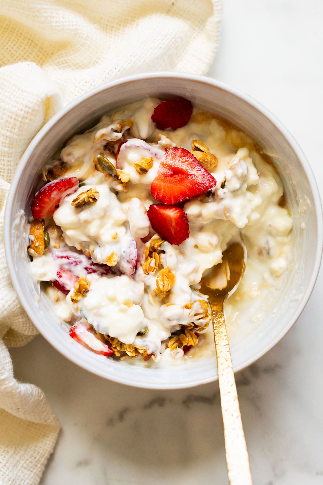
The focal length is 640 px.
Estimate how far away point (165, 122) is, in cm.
30.0
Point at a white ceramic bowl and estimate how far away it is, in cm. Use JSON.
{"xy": [230, 111], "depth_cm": 29.6}
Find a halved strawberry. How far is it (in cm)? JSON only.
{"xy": [180, 177], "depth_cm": 29.1}
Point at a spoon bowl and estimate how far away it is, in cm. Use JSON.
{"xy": [225, 274], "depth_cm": 31.4}
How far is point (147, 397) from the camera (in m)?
0.34
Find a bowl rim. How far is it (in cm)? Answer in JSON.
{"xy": [161, 76], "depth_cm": 27.9}
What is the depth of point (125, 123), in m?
0.30
